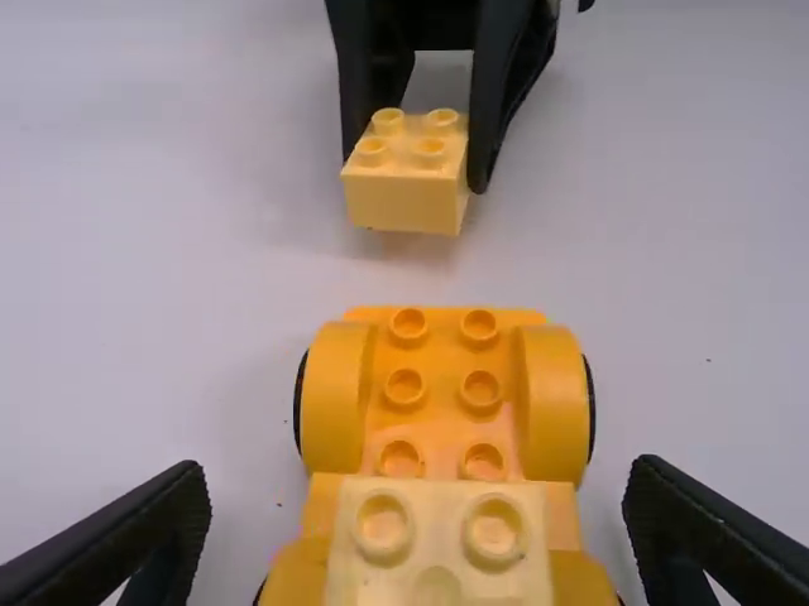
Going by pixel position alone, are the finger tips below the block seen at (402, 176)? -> yes
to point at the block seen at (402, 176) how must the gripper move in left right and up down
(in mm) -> 4 millimeters left, 46 millimeters up
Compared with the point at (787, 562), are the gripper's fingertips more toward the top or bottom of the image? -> top
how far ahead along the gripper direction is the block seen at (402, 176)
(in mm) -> 65 millimeters
